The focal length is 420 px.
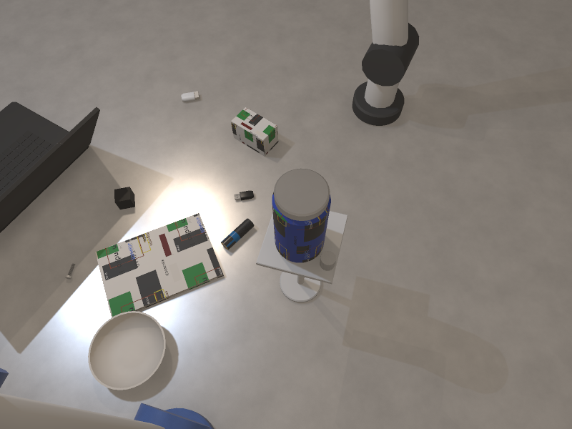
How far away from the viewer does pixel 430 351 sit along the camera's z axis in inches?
28.37

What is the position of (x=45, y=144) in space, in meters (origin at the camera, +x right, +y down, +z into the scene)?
(-0.525, -0.152, 0.922)

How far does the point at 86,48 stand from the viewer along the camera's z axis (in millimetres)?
1087

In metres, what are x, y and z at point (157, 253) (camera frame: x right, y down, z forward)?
(-0.243, 0.074, 0.800)

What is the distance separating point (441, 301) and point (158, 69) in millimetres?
839

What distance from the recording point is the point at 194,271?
2.568 feet

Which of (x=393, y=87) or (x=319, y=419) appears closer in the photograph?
(x=319, y=419)

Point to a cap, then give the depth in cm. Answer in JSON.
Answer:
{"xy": [327, 260], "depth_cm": 57.3}

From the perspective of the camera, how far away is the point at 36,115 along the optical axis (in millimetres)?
964

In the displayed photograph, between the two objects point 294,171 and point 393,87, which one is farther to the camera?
point 393,87

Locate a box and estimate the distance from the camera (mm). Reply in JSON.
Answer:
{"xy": [254, 131], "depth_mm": 881}

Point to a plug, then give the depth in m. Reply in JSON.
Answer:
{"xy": [244, 195], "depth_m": 0.860}

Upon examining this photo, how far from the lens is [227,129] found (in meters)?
0.956

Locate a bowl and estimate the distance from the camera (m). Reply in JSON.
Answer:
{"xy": [126, 350], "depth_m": 0.721}

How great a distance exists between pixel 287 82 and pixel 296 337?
0.606 m

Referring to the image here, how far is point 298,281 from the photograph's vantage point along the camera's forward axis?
29.95 inches

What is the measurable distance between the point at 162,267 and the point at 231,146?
0.309 metres

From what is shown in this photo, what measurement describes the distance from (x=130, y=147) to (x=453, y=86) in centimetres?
76.7

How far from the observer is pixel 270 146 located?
916mm

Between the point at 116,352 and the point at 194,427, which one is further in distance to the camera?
the point at 116,352

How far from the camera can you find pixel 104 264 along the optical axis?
0.790 meters
